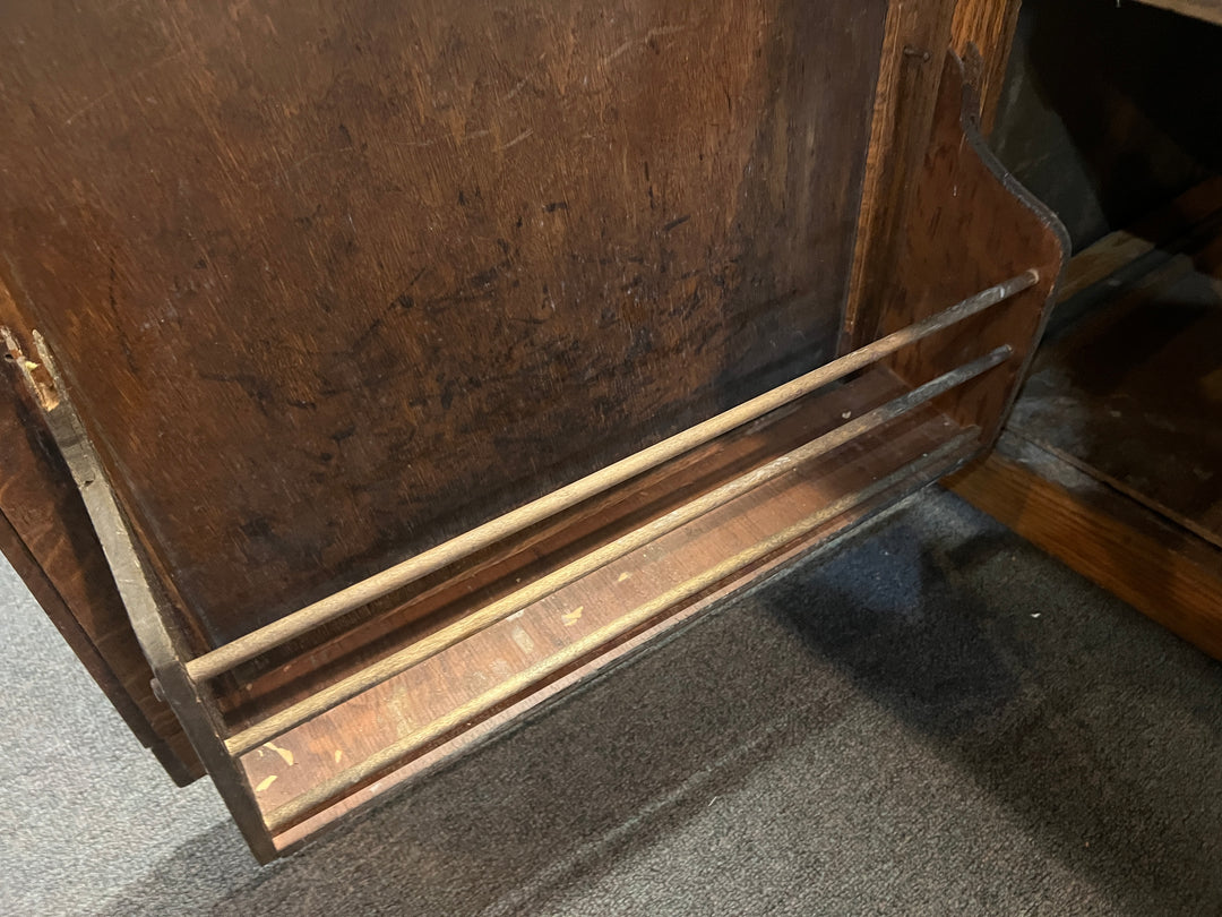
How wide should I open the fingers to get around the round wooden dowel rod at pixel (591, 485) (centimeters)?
0.8 centimetres.

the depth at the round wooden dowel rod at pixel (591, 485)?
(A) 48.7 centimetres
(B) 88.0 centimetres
(A) 48.7 centimetres

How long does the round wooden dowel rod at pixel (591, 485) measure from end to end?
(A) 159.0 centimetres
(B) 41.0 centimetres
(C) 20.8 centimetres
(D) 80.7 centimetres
(B) 41.0 centimetres

